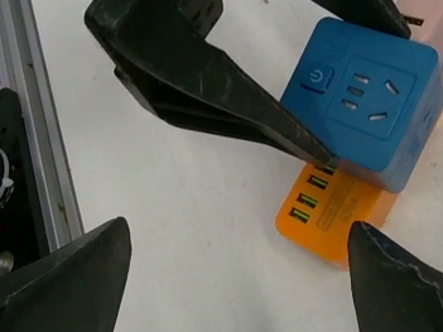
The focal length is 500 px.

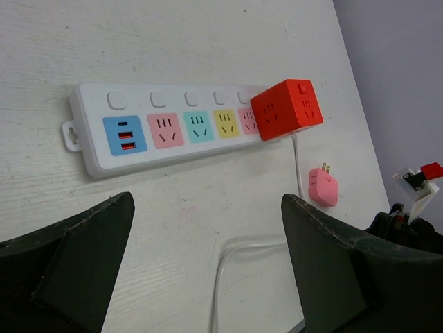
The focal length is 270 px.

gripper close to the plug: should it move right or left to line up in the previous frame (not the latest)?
right
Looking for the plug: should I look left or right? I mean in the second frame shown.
right
